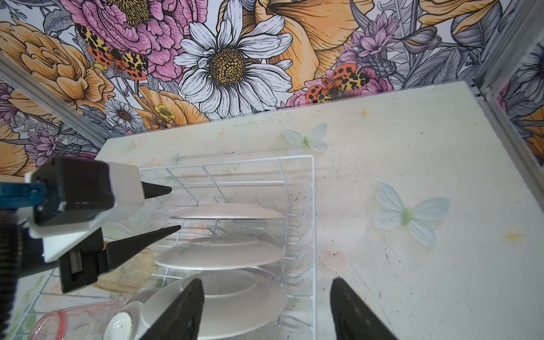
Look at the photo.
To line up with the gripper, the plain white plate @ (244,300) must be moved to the right in this image.
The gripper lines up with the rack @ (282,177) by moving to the right.
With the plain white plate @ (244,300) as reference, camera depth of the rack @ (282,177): farther.
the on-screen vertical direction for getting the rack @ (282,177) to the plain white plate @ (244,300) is down
